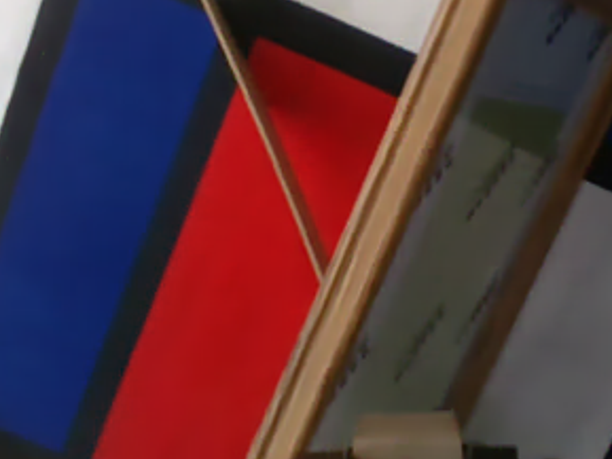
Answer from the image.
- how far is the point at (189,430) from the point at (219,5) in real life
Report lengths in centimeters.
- 26.0 centimeters
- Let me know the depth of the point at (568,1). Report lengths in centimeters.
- 36.8 centimeters
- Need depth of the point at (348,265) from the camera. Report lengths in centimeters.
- 30.7 centimeters
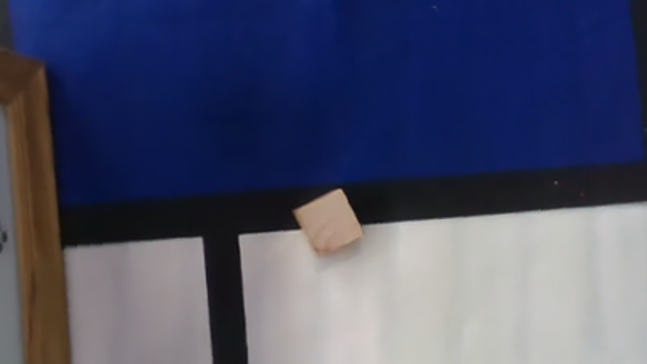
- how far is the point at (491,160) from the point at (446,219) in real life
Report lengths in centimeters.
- 4.4 centimeters
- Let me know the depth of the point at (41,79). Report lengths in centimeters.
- 40.8 centimeters
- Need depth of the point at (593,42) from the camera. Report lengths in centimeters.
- 45.4 centimeters
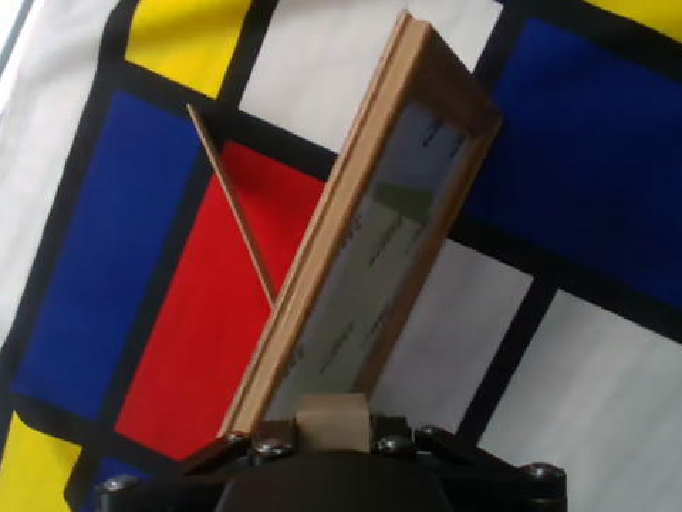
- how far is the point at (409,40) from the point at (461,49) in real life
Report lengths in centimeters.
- 25.4 centimeters
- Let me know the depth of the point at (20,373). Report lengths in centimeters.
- 60.5 centimeters
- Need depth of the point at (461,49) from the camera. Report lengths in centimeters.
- 51.0 centimeters
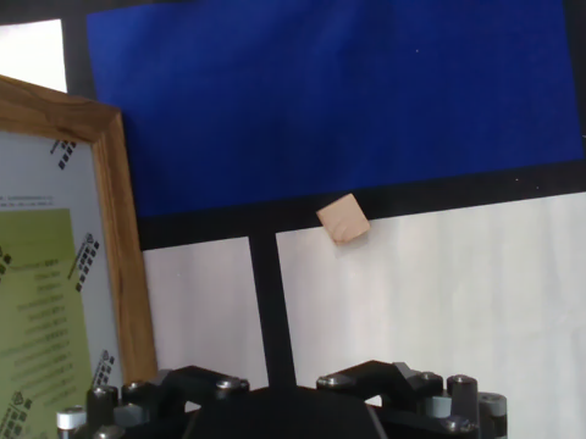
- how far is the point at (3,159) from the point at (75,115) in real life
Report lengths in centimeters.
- 7.0 centimeters
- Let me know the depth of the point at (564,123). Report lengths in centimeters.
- 42.8 centimeters
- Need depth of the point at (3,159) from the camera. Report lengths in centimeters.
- 31.0 centimeters
